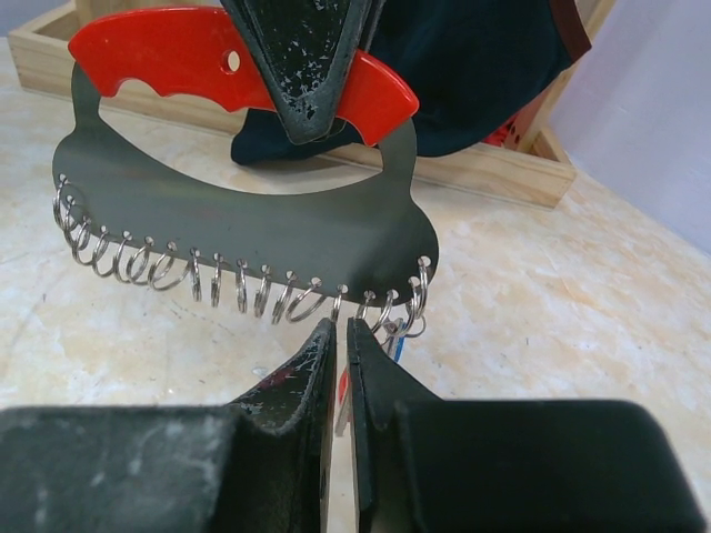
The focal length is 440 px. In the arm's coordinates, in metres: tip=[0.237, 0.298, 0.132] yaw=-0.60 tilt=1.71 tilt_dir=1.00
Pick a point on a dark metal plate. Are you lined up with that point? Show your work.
Dark metal plate: pixel (246, 222)
Where the gripper would land if lowered straight down: (289, 476)
Gap right in the image ≈ -0.040 m
Gap up in the image ≈ 0.031 m
Image right, in the arm's axes = (cos(yaw), sin(yaw)) = (cos(-0.60), sin(-0.60)) = (0.825, -0.565)
Image up, in the arm's axes = (-sin(yaw), cos(yaw)) = (0.565, 0.825)
Move = gap right × image right + gap up × image up = -0.040 × (0.825, -0.565) + 0.031 × (0.565, 0.825) = (-0.015, 0.048) m
Target = tip + move = (0.237, 0.298) + (-0.015, 0.048) = (0.222, 0.346) m
Distance to move = √((-0.015)² + 0.048²) = 0.050 m
Lined up (within 0.02 m)? 0.050 ≥ 0.02, so no
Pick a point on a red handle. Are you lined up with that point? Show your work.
Red handle: pixel (168, 50)
Where the gripper would land if lowered straight down: (289, 476)
Gap right in the image ≈ -0.072 m
Gap up in the image ≈ 0.051 m
Image right, in the arm's axes = (cos(yaw), sin(yaw)) = (cos(-0.60), sin(-0.60)) = (0.825, -0.565)
Image up, in the arm's axes = (-sin(yaw), cos(yaw)) = (0.565, 0.825)
Move = gap right × image right + gap up × image up = -0.072 × (0.825, -0.565) + 0.051 × (0.565, 0.825) = (-0.031, 0.083) m
Target = tip + move = (0.237, 0.298) + (-0.031, 0.083) = (0.206, 0.381) m
Distance to move = √((-0.031)² + 0.083²) = 0.089 m
Lined up (within 0.02 m)? 0.089 ≥ 0.02, so no
